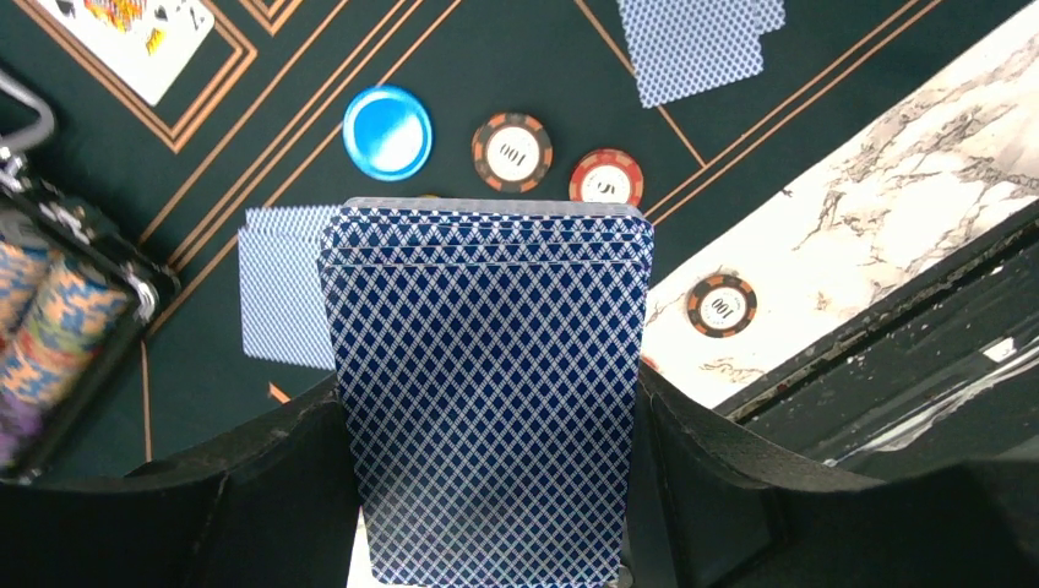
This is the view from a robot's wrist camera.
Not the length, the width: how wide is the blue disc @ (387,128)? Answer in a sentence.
The physical width of the blue disc @ (387,128) comes out to 49 millimeters.
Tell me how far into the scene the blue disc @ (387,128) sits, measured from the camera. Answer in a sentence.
In this image, the depth of the blue disc @ (387,128) is roughly 289 millimeters.
